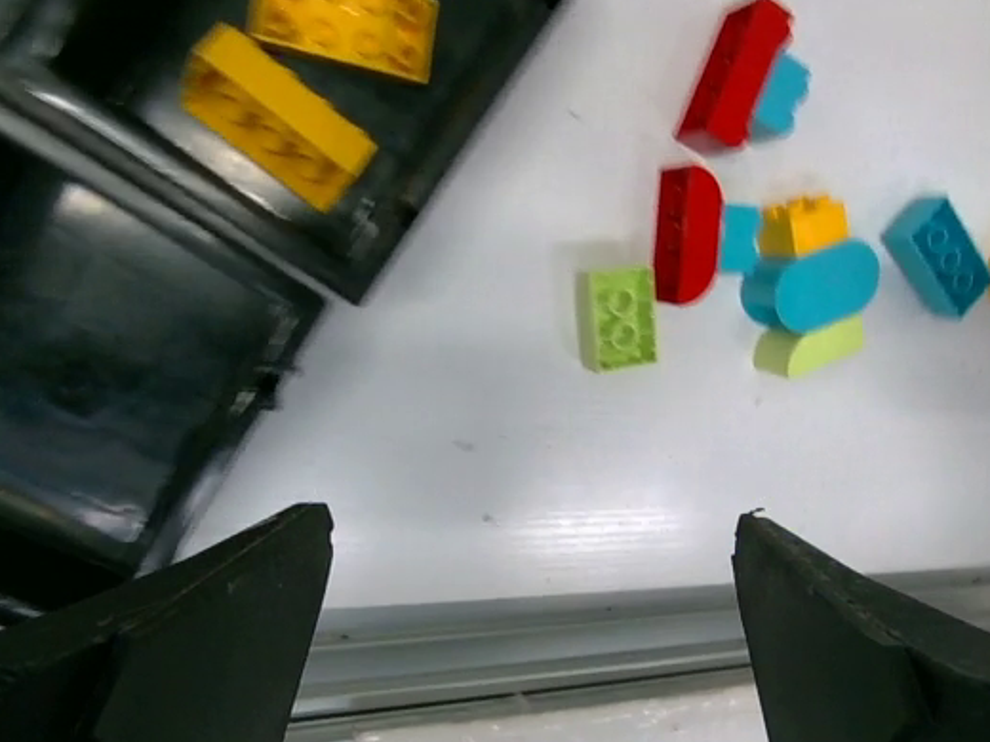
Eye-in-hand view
Passing an item from the spot of the yellow lego located at <238, 92> to the spot of the small lime green plastic brick located at <615, 297>, which image direction does it move: right or left? Format: JSON
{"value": "right"}
If the yellow lego located at <238, 92> were moved to the other side of the small lime green plastic brick located at <615, 297>, which way would it travel in the picture, right or left? Format: JSON
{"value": "right"}
